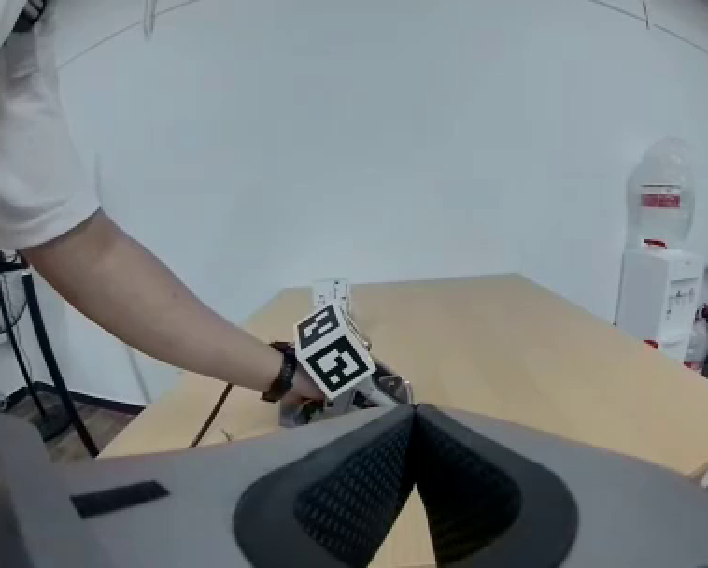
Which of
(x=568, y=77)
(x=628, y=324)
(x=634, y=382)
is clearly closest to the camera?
(x=634, y=382)

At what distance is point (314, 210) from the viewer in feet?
3.77

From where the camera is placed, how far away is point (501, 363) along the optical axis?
494 millimetres

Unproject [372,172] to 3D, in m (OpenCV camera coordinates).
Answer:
(0.064, -0.443, 1.081)

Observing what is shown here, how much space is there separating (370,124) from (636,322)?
1.54 meters

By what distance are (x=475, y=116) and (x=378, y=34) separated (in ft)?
1.78

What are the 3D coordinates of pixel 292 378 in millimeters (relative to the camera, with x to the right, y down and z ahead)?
(-77, 114, 343)

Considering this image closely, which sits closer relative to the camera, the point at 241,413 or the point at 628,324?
the point at 241,413

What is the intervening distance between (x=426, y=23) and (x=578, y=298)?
4.755 ft

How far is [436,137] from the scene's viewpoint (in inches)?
39.85

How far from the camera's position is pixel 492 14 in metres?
0.83

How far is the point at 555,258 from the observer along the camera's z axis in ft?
3.49

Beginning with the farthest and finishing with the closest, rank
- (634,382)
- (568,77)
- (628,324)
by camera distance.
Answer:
1. (628,324)
2. (568,77)
3. (634,382)

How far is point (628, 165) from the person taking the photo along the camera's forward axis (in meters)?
0.89

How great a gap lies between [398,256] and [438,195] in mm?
302

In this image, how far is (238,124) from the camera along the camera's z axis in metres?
1.10

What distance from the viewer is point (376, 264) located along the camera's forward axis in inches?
46.18

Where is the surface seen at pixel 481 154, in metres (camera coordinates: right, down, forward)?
(0.503, -0.535, 1.003)

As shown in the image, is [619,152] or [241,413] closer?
[241,413]

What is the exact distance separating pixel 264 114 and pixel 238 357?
110.7 centimetres

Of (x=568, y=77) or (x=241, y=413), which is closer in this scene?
(x=241, y=413)

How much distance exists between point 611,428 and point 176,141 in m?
1.69

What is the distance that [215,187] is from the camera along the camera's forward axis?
3.863 ft
